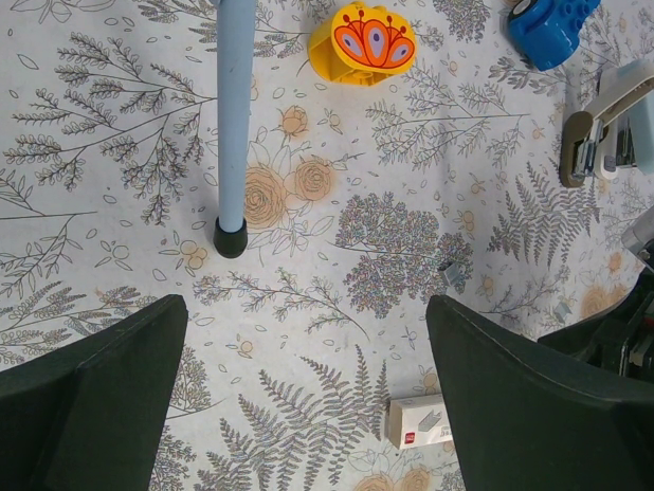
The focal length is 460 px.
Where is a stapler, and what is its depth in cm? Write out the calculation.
Position in the image: (614, 133)
Endpoints: (605, 72), (616, 176)
Size in the image = √((616 − 605)² + (176 − 72)²) = 105 px
Physical size ≈ 10.2 cm
Depth = focal length × physical size ÷ size in the image = 460 × 10.2 ÷ 105 = 44.7 cm
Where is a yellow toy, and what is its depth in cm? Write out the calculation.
Position in the image: (361, 49)
Endpoints: (311, 36), (414, 51)
Size in the image = √((414 − 311)² + (51 − 36)²) = 104 px
Physical size ≈ 6.7 cm
Depth = focal length × physical size ÷ size in the image = 460 × 6.7 ÷ 104 = 29.6 cm
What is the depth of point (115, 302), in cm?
24.9
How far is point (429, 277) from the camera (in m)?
0.350
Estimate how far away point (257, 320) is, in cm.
28.8
